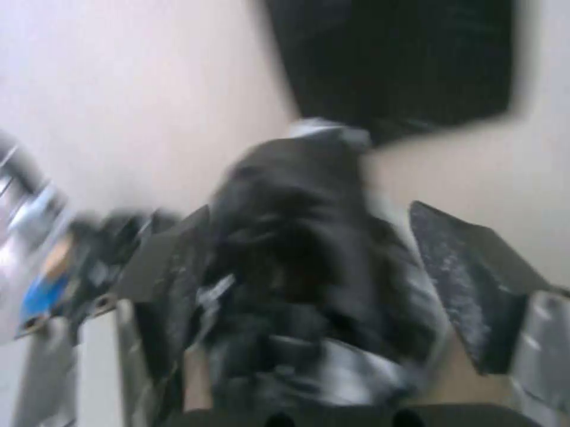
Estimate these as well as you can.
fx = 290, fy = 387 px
Prompt: How far away from the viewer does the spot at <291, 102> sit? A rough figure will do. Tell me briefly.
Response: It's 45 cm away.

Prompt: what depth is the spot at <398, 203> at
A rough figure will do. Tell me briefly.
Response: Around 55 cm.

Prompt: Camera-to-spot at <377, 172> range? A rough figure will do. Tell me briefly.
Response: It's 53 cm away.

Prompt: What is the distance between the camera and the spot at <507, 234>? A rough figure will do. Tell me briefly.
Response: It's roughly 51 cm from the lens.

Prompt: Distance from the spot at <398, 203> to the spot at <377, 172>? A rough figure will do. Tell me briefly.
Response: 7 cm or so.

Prompt: What's the straight distance from the spot at <291, 102> over to the spot at <507, 234>? A rough figure will do. Tell me briefly.
Response: 42 cm

